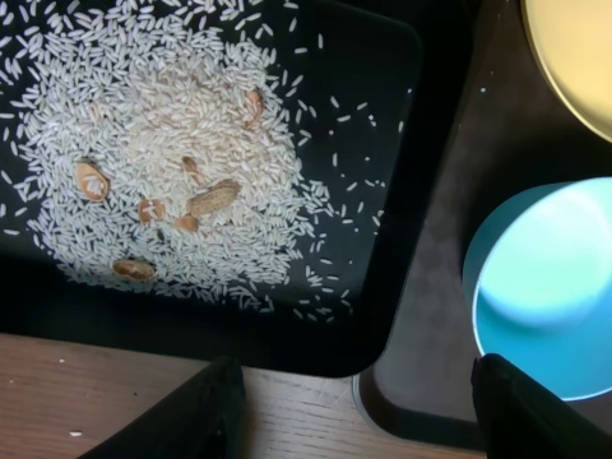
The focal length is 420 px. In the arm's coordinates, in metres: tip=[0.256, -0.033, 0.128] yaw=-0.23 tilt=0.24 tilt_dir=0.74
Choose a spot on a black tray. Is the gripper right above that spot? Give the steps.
Black tray: pixel (398, 40)
Going straight down, the gripper lands at: (318, 228)
Error right in the image ~ 0.040 m
Error up in the image ~ 0.096 m
Image right, in the arm's axes = (cos(yaw), sin(yaw)) = (cos(-0.23), sin(-0.23)) = (0.974, -0.228)
Image up, in the arm's axes = (-sin(yaw), cos(yaw)) = (0.228, 0.974)
Move = error right * image right + error up * image up = 0.040 * (0.974, -0.228) + 0.096 * (0.228, 0.974) = (0.061, 0.084) m
Target = tip + move = (0.256, -0.033) + (0.061, 0.084) = (0.317, 0.051) m
Length of the move = sqrt(0.061**2 + 0.084**2) = 0.104 m
Lined up (within 0.02 m)? 0.104 >= 0.02, so no
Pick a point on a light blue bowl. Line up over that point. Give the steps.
Light blue bowl: pixel (583, 268)
Going straight down, the gripper lands at: (318, 228)
Error right in the image ~ 0.158 m
Error up in the image ~ -0.027 m
Image right, in the arm's axes = (cos(yaw), sin(yaw)) = (cos(-0.23), sin(-0.23)) = (0.974, -0.228)
Image up, in the arm's axes = (-sin(yaw), cos(yaw)) = (0.228, 0.974)
Move = error right * image right + error up * image up = 0.158 * (0.974, -0.228) + (-0.027) * (0.228, 0.974) = (0.148, -0.062) m
Target = tip + move = (0.256, -0.033) + (0.148, -0.062) = (0.404, -0.095) m
Length of the move = sqrt(0.148**2 + (-0.062)**2) = 0.160 m
Lined up before the move (within 0.02 m)? 0.160 >= 0.02, so no
